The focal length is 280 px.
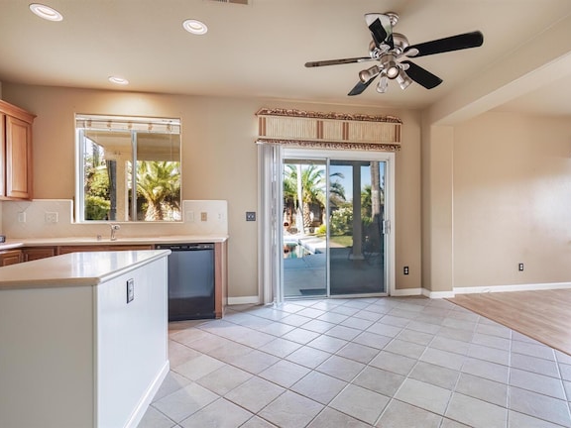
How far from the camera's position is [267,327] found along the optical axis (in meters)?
3.02

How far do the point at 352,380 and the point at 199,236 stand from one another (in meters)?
2.44

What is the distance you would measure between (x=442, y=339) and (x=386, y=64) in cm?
258

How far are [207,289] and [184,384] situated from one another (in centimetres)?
131

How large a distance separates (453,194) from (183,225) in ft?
12.9

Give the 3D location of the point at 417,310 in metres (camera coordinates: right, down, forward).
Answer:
(1.68, 1.23, 3.45)

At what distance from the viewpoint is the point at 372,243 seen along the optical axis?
4.15 metres

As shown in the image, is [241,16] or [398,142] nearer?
[241,16]

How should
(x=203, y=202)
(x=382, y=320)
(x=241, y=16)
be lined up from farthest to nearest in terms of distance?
(x=203, y=202) → (x=382, y=320) → (x=241, y=16)

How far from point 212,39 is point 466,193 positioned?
3988 mm

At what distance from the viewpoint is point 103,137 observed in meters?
3.80

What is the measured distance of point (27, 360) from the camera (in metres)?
1.26

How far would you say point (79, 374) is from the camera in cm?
128

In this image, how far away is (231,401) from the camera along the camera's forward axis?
6.03 feet

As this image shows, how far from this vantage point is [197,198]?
3.78 metres

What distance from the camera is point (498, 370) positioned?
2105mm

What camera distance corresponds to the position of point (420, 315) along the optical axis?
10.8 ft

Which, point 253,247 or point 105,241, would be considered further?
point 253,247

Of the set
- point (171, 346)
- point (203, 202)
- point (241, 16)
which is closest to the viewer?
point (241, 16)

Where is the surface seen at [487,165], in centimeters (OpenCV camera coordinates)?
(313, -74, 416)

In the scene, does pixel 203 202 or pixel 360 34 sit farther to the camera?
pixel 203 202

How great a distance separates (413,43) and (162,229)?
3.52 metres

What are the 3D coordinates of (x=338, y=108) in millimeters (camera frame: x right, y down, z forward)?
(768, -1517, 3956)
